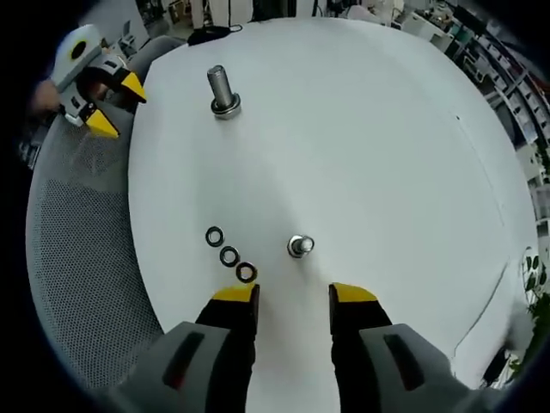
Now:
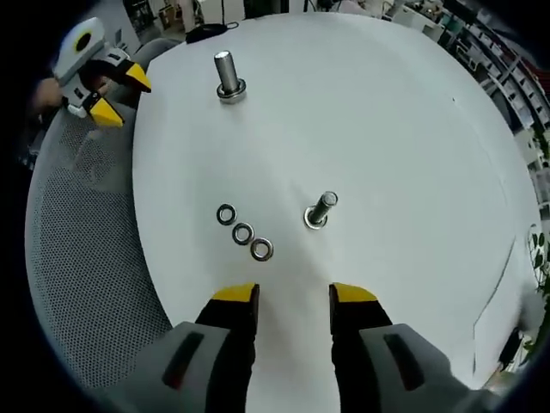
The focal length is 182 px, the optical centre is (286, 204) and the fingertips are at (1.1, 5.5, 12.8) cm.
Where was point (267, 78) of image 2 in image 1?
[264, 91]
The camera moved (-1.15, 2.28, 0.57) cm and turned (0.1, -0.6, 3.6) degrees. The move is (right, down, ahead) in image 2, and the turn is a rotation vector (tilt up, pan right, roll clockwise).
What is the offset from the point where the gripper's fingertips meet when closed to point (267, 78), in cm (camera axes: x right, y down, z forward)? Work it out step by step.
Match in image 1: (264, 91)
Lens distortion: too large to triangulate
Depth: about 20.3 cm
Right of the camera: about -2.6 cm
Down from the camera: about -17.2 cm
From the fingertips = (right, down, depth) - fingertips = (-2.6, -17.2, 20.3) - (1.1, 5.5, 12.8) = (-3.7, -22.7, 7.5) cm
Would closing now pinch that exact spot? no
